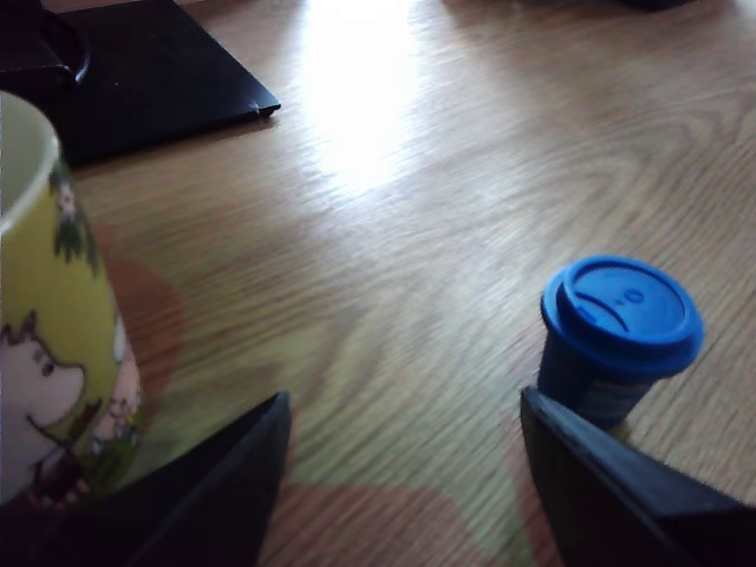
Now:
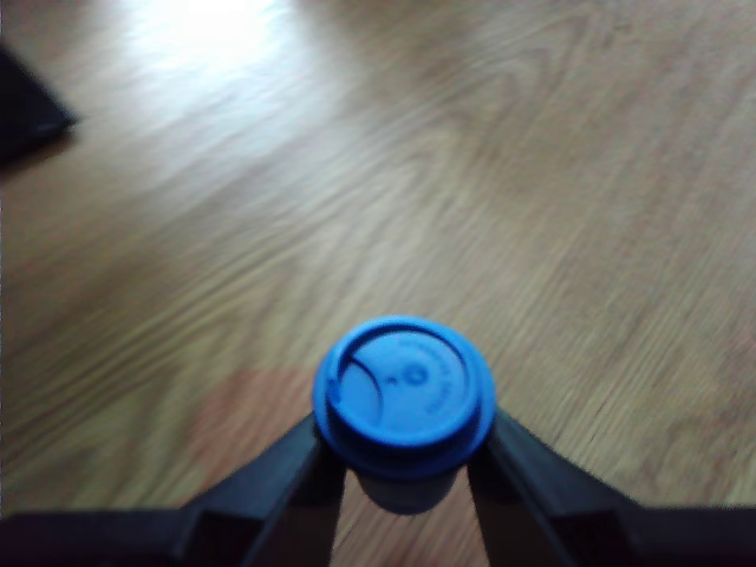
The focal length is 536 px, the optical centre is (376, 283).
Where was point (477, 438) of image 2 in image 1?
on the gripper
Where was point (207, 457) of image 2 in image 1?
[396, 391]
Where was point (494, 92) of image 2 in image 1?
[670, 137]
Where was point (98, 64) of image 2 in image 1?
[297, 74]
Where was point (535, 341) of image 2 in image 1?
[744, 347]
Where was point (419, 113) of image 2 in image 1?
[597, 143]
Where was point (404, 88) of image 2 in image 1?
[580, 123]
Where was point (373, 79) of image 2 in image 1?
[549, 113]
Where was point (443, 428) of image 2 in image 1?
moved
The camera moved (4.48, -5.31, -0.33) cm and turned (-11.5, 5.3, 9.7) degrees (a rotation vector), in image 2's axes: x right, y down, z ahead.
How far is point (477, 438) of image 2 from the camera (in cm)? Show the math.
Match in image 1: it moves with the camera, so can't triangulate
Depth ≈ 9.3 cm
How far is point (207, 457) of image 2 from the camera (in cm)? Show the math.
Match in image 1: (396, 391)
Lens distortion: small
Without the rotation = (396, 391) rotated by (11.5, -5.3, -9.7) degrees = (355, 282)
Shift in y = 282 − 457 = -175 px
Pixels from centre = 282 − 283 = -1 px
Depth = (focal length × move down − pixels from centre × move ahead) ÷ shift = (536 × (-5.31) − (-1) × (-0.33)) ÷ (-175) = (-2846.16 − 0.33) ÷ (-175) = -2846.49 ÷ (-175) = 16.3 cm
